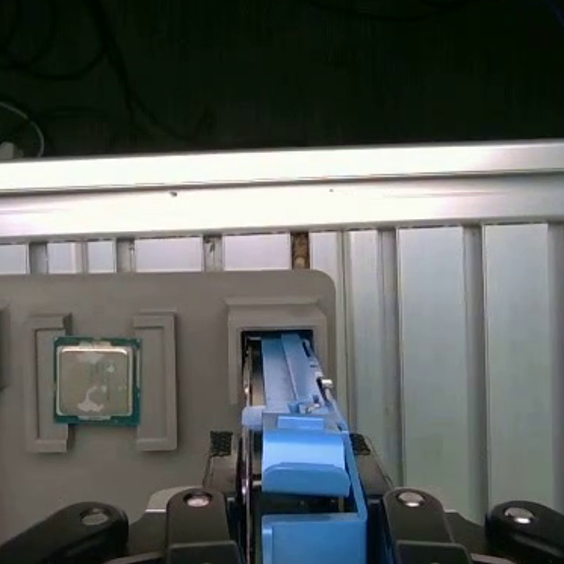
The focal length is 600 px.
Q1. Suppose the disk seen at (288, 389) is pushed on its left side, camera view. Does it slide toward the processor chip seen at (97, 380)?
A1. no

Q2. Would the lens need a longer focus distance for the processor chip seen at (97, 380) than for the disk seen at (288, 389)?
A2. yes

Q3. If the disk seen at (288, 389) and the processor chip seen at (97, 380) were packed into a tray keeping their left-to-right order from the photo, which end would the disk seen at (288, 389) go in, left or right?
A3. right

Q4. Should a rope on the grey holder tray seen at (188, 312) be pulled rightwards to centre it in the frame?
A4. yes

